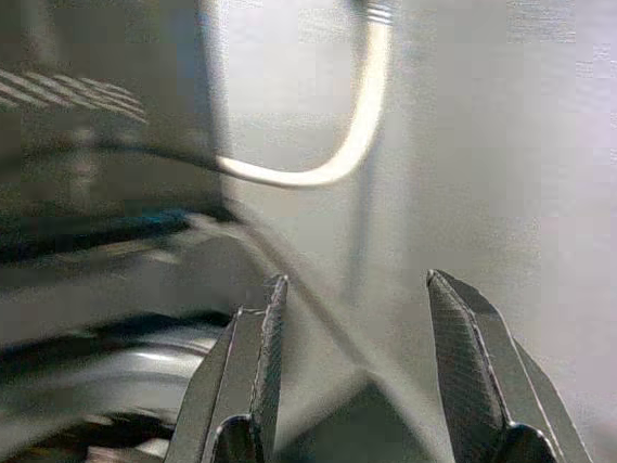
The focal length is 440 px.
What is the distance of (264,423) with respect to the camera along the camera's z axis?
74 mm

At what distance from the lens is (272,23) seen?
1.890 ft

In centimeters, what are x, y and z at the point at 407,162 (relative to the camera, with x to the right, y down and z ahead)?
(13.2, -9.3, 59.2)

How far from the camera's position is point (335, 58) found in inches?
24.64

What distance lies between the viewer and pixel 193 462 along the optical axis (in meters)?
0.066

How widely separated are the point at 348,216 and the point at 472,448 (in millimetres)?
655

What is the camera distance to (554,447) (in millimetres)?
65

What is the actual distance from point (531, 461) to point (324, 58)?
2.043 ft

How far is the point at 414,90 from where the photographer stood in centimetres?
54.3

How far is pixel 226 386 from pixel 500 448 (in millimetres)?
46

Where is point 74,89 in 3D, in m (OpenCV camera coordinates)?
(-0.164, -0.100, 0.305)

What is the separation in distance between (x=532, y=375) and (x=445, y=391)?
22mm

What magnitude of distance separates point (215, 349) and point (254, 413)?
0.018 meters

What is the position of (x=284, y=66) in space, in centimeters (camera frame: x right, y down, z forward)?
(-3.3, -22.5, 60.1)

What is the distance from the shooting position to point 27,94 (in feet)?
0.961

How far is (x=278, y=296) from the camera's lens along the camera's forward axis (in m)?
0.099

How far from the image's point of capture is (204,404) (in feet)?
0.243
